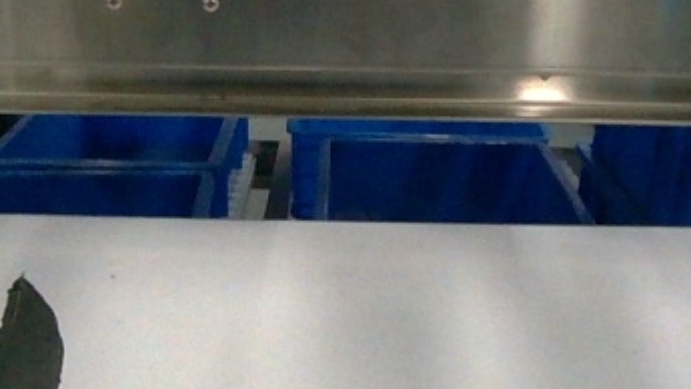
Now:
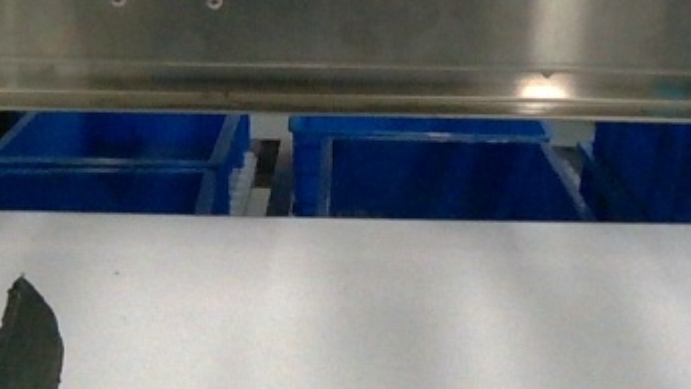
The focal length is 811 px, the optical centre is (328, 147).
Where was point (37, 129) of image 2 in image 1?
[34, 131]
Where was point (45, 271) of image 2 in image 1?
[44, 272]
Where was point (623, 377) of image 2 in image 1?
[622, 382]
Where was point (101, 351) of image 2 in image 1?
[96, 356]
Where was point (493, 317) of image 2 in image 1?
[491, 321]
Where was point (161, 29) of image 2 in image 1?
[157, 31]
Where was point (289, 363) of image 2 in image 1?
[286, 368]
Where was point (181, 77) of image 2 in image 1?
[177, 80]
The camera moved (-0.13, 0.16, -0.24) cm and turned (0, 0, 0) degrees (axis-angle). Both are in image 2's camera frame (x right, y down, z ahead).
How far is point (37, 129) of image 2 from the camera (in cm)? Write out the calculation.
Match in image 1: (34, 131)
Lens distortion: small
Corrected for the turn = (34, 131) rotated by (0, 0, 0) degrees = (34, 131)
Disparity in x = 34 - 37 = -3 px, too small to triangulate
Depth ≈ 132.9 cm
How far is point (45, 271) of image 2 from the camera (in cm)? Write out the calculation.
Match in image 1: (44, 272)
Lens distortion: small
Corrected for the turn = (44, 272) rotated by (0, 0, 0) degrees = (44, 272)
Disparity in x = 44 - 45 = -1 px, too small to triangulate
Depth ≈ 51.4 cm
